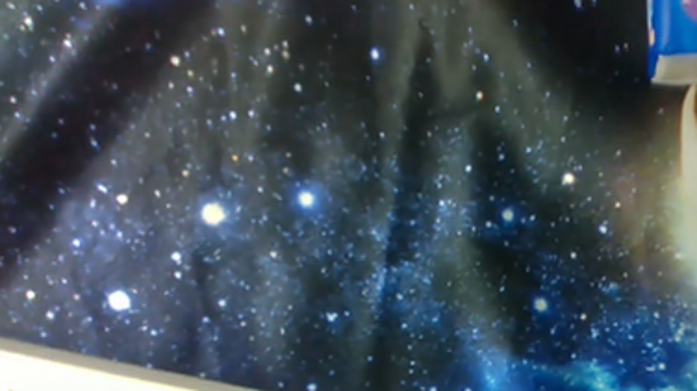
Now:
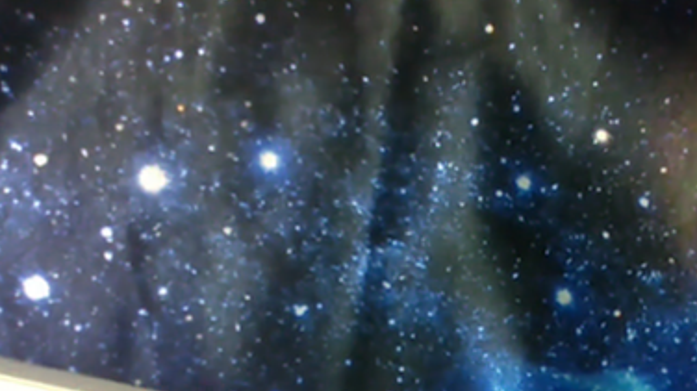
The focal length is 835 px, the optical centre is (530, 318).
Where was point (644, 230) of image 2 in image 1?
[603, 251]
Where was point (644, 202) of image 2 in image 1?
[603, 229]
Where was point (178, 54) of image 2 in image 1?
[232, 115]
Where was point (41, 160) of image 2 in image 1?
[123, 199]
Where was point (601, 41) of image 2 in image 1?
[567, 106]
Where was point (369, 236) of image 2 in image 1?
[386, 258]
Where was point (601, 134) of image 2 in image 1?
[568, 177]
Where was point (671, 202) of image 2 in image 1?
[624, 230]
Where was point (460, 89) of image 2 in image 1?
[457, 143]
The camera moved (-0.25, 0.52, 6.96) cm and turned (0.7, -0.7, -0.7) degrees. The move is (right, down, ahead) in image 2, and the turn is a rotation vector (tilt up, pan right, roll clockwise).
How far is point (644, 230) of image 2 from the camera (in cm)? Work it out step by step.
In image 1: (603, 251)
Lens distortion: small
Corrected for the turn = (603, 251) rotated by (-0.7, 0.7, 0.7) degrees = (614, 262)
Shift in y = 262 - 230 = 32 px
Pixels from centre = 262 - 318 = -56 px
Depth = (focal length · move down - pixels from centre · move ahead) / shift = (835 · 0.52 - (-56) · 6.96) / 32 = (434.2 - (-389.76)) / 32 = 823.96 / 32 = 25.7 cm
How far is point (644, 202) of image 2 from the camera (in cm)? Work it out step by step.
In image 1: (603, 229)
Lens distortion: small
Corrected for the turn = (603, 229) rotated by (-0.7, 0.7, 0.7) degrees = (614, 240)
Shift in y = 240 - 202 = 38 px
Pixels from centre = 240 - 318 = -78 px
Depth = (focal length · move down - pixels from centre · move ahead) / shift = (835 · 0.52 - (-78) · 6.96) / 38 = (434.2 - (-542.88)) / 38 = 977.08 / 38 = 25.7 cm
